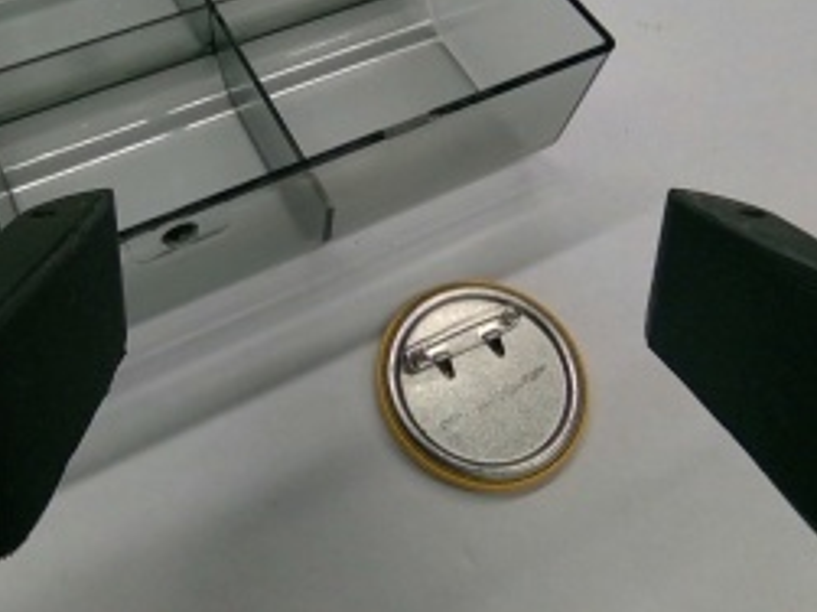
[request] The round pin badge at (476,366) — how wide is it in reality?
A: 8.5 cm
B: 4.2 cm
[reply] B: 4.2 cm
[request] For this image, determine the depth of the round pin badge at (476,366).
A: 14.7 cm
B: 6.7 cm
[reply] A: 14.7 cm
